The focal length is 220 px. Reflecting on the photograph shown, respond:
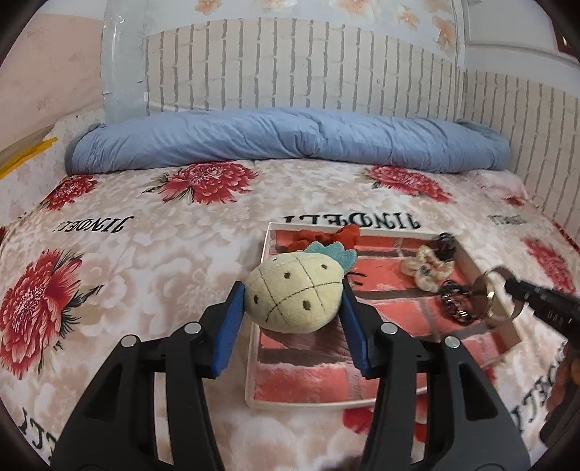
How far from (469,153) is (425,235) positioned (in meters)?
0.690

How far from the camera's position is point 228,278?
0.885ft

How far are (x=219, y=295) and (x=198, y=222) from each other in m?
0.173

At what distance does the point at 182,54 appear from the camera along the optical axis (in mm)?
728

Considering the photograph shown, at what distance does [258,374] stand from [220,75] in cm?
112.6

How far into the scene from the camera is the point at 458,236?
0.369 m

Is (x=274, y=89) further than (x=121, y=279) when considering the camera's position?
Yes

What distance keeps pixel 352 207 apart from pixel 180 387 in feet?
1.402

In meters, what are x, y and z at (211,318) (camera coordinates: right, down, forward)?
(-0.033, 0.037, 0.084)

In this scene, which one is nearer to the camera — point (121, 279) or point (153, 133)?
point (121, 279)

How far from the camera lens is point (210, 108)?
0.918 meters

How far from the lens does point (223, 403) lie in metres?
0.144

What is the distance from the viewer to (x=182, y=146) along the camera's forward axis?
59.6cm

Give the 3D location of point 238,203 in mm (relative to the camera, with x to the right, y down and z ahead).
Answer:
(-103, -56, 441)

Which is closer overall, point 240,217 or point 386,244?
point 386,244

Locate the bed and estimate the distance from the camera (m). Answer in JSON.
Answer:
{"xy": [152, 246], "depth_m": 0.307}

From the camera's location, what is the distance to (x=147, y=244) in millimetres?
310

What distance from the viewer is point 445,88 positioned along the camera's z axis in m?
0.903

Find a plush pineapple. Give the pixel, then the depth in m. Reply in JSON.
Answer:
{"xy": [295, 290], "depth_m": 0.106}
